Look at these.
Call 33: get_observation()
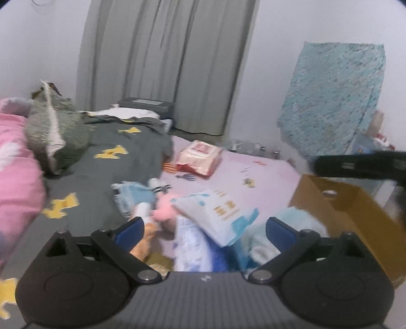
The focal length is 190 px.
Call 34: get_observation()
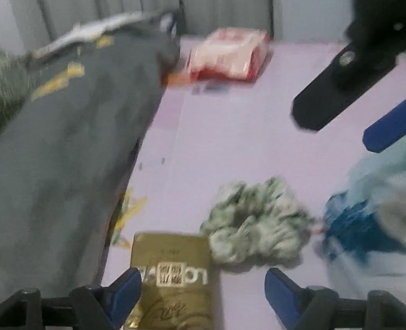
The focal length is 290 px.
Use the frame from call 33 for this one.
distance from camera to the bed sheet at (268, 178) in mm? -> 688
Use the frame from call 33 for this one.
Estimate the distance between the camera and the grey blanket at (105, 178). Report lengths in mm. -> 356
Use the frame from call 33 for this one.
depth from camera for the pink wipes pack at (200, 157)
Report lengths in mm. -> 598
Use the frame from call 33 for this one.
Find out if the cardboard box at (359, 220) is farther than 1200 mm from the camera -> no
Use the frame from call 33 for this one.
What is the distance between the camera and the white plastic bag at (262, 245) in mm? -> 301
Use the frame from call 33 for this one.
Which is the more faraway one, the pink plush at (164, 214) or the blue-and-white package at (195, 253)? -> pink plush
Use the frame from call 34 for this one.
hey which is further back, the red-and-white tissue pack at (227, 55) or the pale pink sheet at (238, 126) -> red-and-white tissue pack
